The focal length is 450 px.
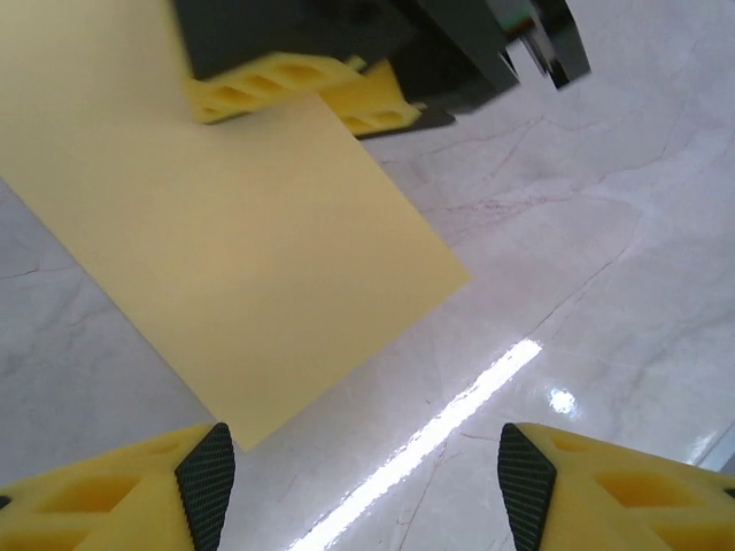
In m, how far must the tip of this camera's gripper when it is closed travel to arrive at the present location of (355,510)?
0.09

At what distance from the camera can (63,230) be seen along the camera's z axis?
0.495ft

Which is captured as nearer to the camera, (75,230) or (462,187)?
(75,230)

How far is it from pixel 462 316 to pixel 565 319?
4.7 centimetres

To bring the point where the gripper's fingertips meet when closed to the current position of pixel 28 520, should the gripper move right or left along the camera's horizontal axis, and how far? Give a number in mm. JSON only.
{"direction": "left", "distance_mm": 43}

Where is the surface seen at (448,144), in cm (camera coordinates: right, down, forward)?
(3.7, -5.6, 18.8)

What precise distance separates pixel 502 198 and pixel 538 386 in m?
0.08

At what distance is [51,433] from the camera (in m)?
0.15

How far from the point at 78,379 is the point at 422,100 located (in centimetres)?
14.1

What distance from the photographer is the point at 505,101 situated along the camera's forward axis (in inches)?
7.72

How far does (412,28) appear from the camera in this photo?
0.09 meters

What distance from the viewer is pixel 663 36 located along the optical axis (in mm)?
218

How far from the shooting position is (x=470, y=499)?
0.17 metres

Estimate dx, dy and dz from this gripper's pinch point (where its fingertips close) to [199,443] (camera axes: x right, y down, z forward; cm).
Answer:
(-2.9, -0.6, -1.4)

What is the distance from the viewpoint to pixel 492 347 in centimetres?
18.1

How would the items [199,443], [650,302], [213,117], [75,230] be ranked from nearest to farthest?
[199,443]
[213,117]
[75,230]
[650,302]

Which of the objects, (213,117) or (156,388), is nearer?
(213,117)

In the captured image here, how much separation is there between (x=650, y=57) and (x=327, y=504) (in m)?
0.25

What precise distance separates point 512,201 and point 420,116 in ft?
0.26

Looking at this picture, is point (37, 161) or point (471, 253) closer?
point (37, 161)

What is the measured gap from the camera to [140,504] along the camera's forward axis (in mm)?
61

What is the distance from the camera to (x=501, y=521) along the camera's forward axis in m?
0.17

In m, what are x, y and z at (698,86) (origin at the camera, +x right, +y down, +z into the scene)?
(0.166, -0.094, 0.219)

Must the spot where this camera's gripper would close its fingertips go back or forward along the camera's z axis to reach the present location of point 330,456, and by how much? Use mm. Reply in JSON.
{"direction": "forward", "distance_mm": 71}

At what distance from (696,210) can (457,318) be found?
0.13 metres

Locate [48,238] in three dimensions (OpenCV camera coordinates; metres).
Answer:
(-0.107, -0.013, 0.154)

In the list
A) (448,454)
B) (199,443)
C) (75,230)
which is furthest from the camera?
(448,454)
